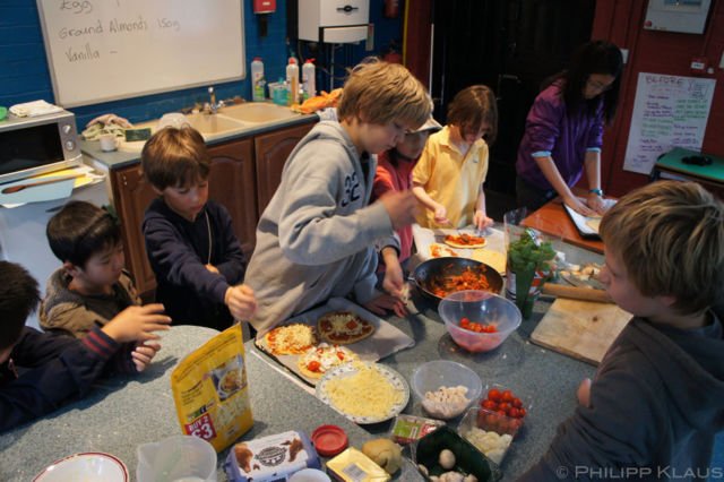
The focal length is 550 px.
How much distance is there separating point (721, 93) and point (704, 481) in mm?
3111

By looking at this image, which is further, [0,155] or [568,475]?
[0,155]

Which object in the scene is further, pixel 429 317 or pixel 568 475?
pixel 429 317

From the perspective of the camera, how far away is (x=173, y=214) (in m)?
1.67

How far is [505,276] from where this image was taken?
177 centimetres

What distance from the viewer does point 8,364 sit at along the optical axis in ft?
3.61

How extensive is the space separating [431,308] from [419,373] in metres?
0.35

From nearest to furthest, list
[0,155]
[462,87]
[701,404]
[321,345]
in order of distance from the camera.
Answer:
[701,404] → [321,345] → [0,155] → [462,87]

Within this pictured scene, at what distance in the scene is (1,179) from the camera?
2.40 m

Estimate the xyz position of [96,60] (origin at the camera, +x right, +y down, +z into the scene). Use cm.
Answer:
(-141, -96, 296)

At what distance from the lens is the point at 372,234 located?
48.3 inches

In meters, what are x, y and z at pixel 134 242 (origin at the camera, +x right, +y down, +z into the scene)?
(-1.17, 0.01, 2.85)

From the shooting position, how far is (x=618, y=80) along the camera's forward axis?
2311mm

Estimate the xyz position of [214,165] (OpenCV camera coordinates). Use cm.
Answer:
(-82, -42, 306)

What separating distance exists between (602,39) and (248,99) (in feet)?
7.86

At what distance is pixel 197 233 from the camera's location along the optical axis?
67.6 inches

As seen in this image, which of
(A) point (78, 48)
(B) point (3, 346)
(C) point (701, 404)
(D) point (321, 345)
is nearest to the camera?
(C) point (701, 404)

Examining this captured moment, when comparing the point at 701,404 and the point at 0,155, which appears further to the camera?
the point at 0,155

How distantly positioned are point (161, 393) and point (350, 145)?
713 millimetres

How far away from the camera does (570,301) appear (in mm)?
1635

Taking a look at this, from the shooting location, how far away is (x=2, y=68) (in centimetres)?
267

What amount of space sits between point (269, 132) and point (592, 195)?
1818 millimetres

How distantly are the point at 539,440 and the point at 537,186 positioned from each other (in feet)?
5.50
